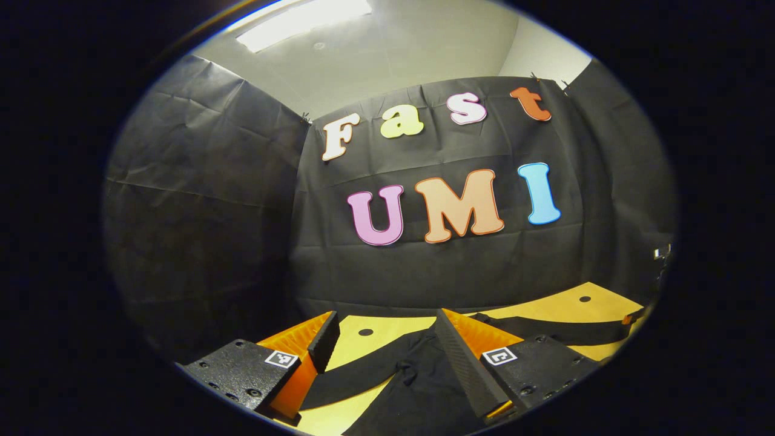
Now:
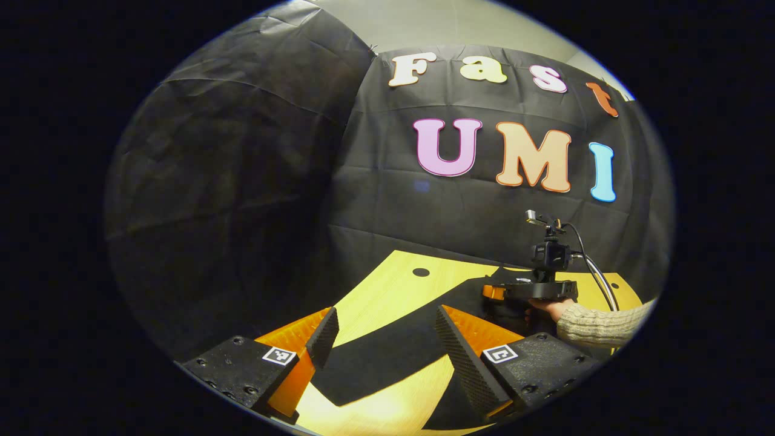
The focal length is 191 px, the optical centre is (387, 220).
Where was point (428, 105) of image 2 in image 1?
[356, 177]
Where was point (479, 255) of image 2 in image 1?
[432, 307]
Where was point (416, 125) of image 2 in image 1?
[350, 200]
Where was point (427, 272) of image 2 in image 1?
[371, 332]
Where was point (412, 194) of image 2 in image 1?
[357, 265]
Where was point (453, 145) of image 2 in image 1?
[383, 215]
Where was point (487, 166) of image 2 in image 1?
[416, 228]
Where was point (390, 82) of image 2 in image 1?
[323, 156]
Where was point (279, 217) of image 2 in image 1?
[247, 299]
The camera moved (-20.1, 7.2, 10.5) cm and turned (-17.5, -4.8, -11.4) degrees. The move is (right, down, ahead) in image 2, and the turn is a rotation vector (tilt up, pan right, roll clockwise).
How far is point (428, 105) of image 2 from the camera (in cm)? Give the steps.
In image 1: (356, 177)
Lens distortion: too large to triangulate
Estimated depth ≈ 74.3 cm
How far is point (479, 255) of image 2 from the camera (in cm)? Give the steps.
In image 1: (432, 307)
Lens distortion: too large to triangulate
Estimated depth ≈ 77.2 cm
